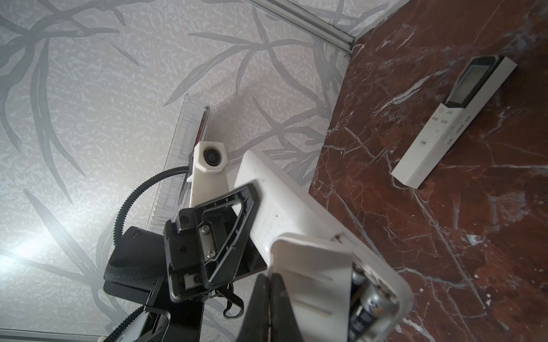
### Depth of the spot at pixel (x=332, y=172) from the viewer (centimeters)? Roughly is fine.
approximately 47 cm

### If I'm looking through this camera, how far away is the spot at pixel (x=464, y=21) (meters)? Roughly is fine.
approximately 0.26 m

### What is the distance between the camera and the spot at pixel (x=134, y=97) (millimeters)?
approximately 511 mm

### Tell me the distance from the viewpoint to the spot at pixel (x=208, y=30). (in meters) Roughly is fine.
approximately 0.52 m

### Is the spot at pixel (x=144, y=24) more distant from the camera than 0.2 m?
yep

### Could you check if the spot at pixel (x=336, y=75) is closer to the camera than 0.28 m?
nope

